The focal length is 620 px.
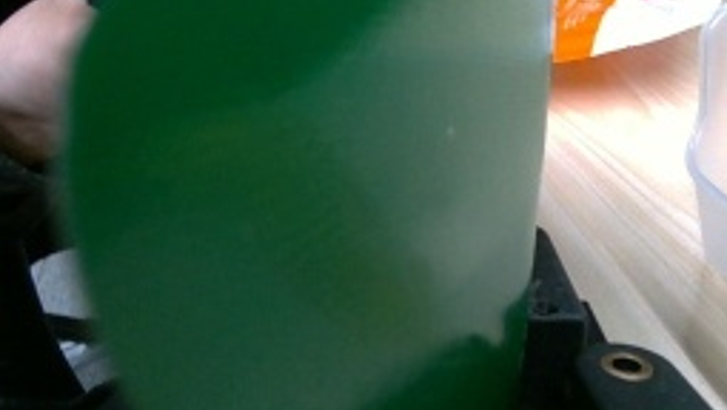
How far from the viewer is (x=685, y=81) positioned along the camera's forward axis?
31.7cm

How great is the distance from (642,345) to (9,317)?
39.2 centimetres

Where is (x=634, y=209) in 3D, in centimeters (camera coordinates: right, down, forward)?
(11.9, 0.2, 26.2)

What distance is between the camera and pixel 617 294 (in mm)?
232

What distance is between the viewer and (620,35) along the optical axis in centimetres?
30.9

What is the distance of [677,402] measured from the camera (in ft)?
0.210

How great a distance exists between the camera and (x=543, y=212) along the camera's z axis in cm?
28.1

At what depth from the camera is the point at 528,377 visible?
0.264ft

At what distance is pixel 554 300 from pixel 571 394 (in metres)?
0.014

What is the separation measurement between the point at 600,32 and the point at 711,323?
17.4 centimetres

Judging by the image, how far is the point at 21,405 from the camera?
0.368 meters

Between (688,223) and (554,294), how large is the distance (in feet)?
0.636

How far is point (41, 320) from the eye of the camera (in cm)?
44.7

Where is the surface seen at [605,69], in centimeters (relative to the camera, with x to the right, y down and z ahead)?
(14.2, -7.9, 35.1)

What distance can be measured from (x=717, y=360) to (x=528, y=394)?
0.155m

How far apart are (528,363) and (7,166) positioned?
1.028ft

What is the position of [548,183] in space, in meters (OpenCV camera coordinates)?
(0.091, -0.010, 0.295)

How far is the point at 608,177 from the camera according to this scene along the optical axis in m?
0.283
